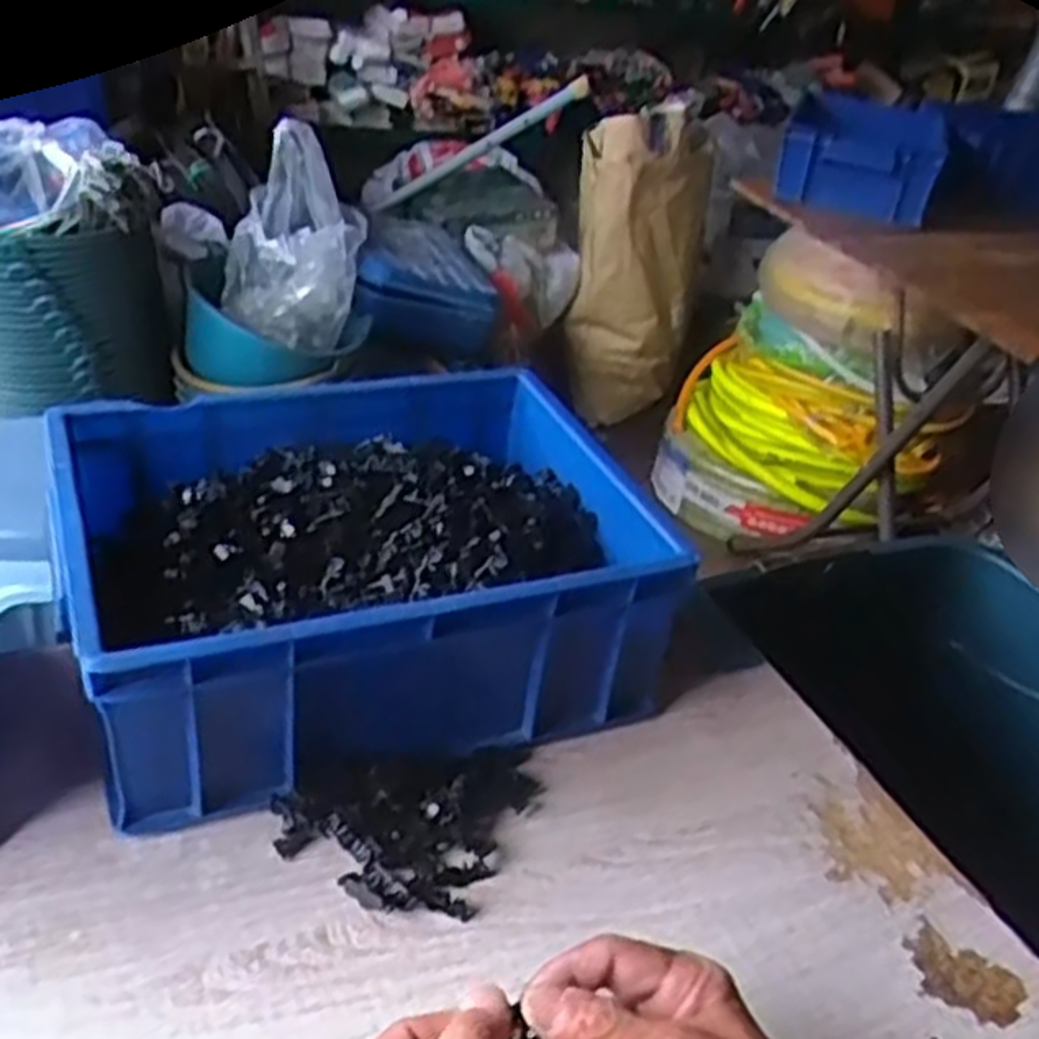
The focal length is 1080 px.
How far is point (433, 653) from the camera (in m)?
0.619
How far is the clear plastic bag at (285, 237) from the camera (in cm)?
164.2
